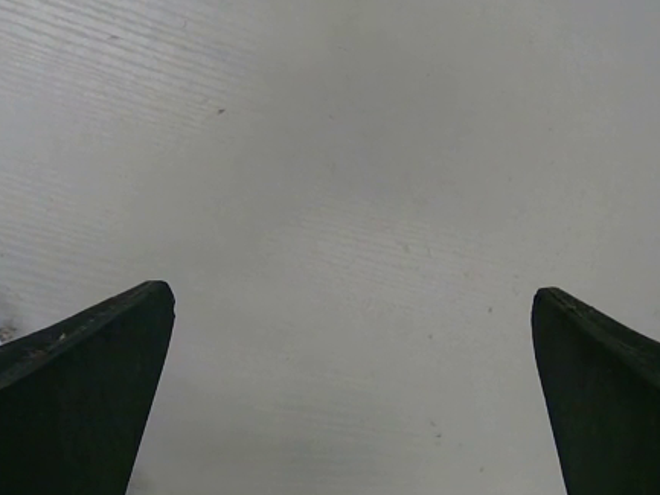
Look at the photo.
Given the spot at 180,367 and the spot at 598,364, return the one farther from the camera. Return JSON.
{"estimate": "spot at 180,367"}
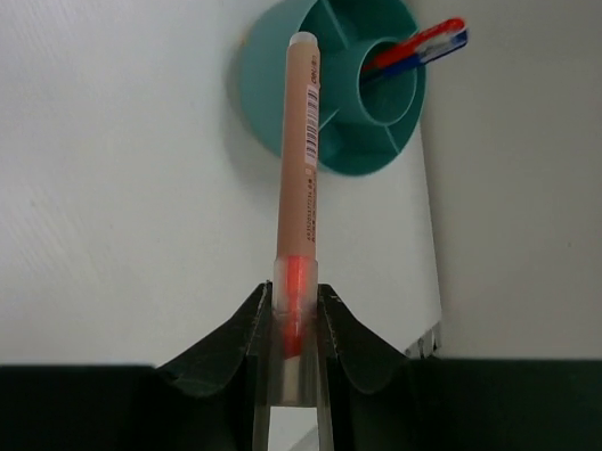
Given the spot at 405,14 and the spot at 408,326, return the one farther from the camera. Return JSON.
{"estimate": "spot at 408,326"}
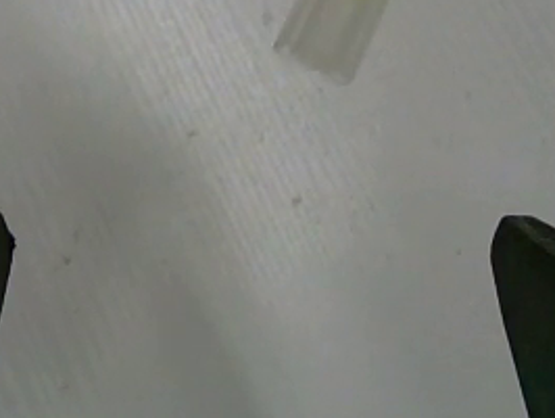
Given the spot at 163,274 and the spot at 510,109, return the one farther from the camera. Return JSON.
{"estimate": "spot at 510,109"}
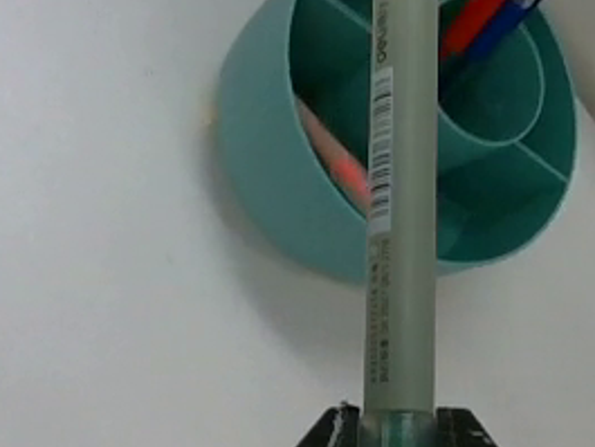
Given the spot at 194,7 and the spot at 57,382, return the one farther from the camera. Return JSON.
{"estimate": "spot at 194,7"}
